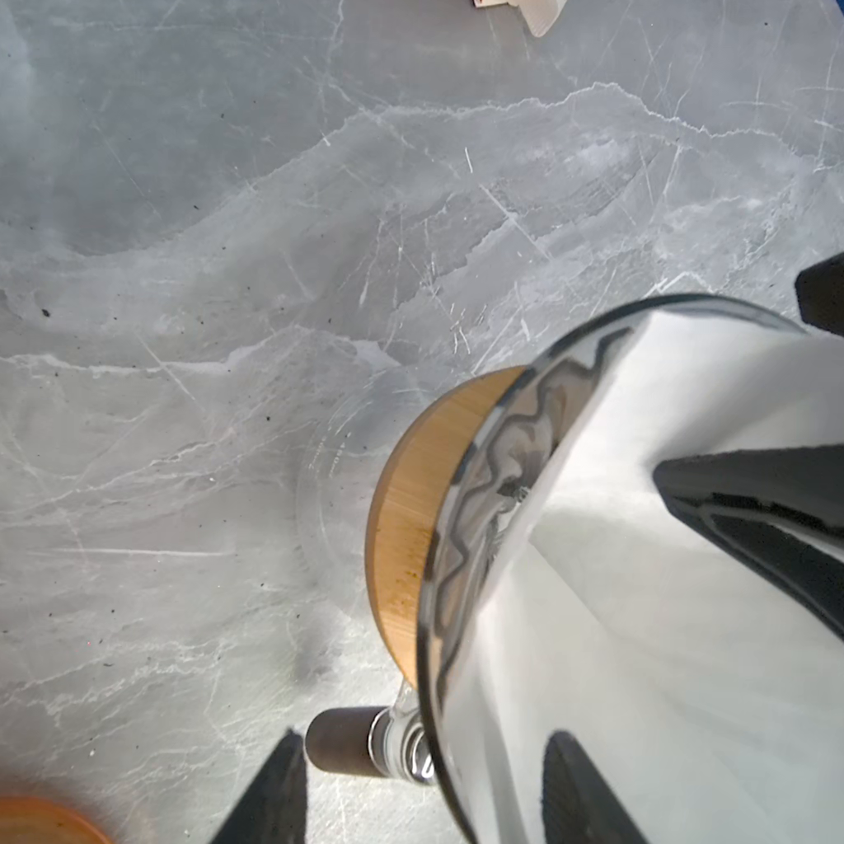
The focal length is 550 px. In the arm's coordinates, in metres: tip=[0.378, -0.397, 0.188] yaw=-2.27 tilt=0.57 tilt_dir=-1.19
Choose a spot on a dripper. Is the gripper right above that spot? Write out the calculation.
Dripper: pixel (433, 597)
Where the gripper would land: (315, 578)
Offset right in the image ≈ 0.000 m
Offset up in the image ≈ 0.028 m, after correcting for the viewing angle (in raw pixels, the point is below the landing spot)
Image right, in the arm's axes = (cos(yaw), sin(yaw)) = (cos(-2.27), sin(-2.27)) = (-0.644, -0.765)
Image up, in the arm's axes = (-sin(yaw), cos(yaw)) = (0.765, -0.644)
Move = offset right · image right + offset up · image up = 0.000 · (-0.644, -0.765) + 0.028 · (0.765, -0.644) = (0.021, -0.018) m
New position = tip + move = (0.378, -0.397) + (0.021, -0.018) = (0.399, -0.415) m
Length of the move = √(0.021² + (-0.018)²) = 0.028 m
Lined up (within 0.02 m)? 0.028 ≥ 0.02, so no
